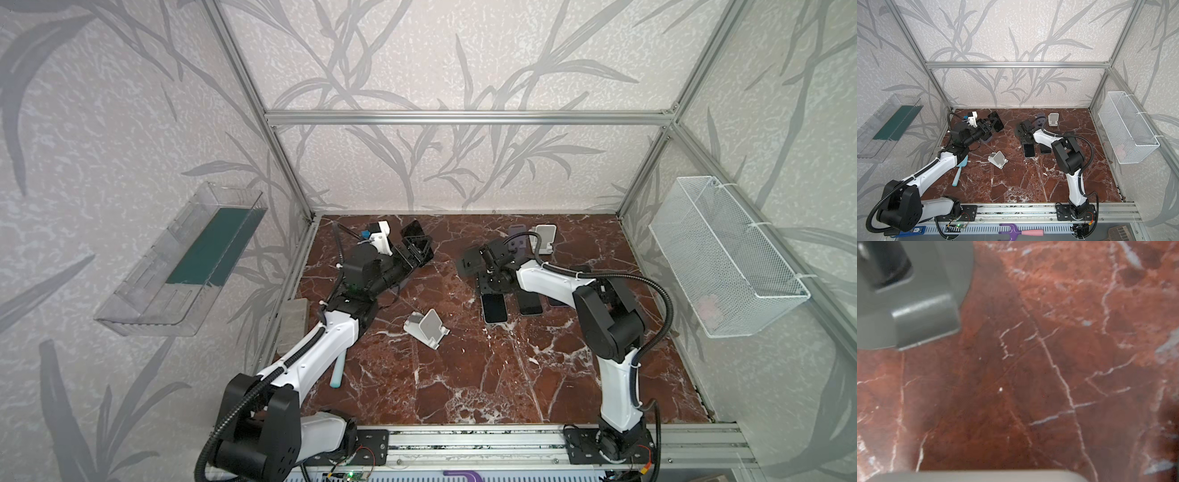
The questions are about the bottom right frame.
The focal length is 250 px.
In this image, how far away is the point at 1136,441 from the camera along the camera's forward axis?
116 millimetres

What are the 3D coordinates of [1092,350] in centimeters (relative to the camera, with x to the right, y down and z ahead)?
(3.0, -0.4, 11.4)

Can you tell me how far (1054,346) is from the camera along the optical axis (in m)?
0.113

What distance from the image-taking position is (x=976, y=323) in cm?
11.0

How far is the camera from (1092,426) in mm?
114

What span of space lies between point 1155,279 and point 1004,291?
6.3cm

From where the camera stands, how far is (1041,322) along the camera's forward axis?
0.113m

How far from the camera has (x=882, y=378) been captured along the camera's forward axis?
107 millimetres

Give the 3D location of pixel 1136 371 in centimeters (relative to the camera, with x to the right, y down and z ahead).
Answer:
(4.8, 0.4, 11.6)

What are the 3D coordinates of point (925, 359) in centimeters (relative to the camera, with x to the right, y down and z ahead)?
(-4.2, 0.0, 10.8)

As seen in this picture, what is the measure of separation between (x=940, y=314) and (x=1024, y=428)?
6.0 cm

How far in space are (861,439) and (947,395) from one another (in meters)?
0.045

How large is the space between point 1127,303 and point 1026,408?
0.194ft

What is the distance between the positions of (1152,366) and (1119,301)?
28 millimetres

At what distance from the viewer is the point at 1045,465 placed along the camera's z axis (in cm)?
11.2

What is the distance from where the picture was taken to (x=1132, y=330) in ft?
0.380

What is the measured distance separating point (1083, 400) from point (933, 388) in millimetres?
65

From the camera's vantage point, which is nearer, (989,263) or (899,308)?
(899,308)

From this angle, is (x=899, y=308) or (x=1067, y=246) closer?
(x=899, y=308)

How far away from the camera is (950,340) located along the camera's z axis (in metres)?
0.109
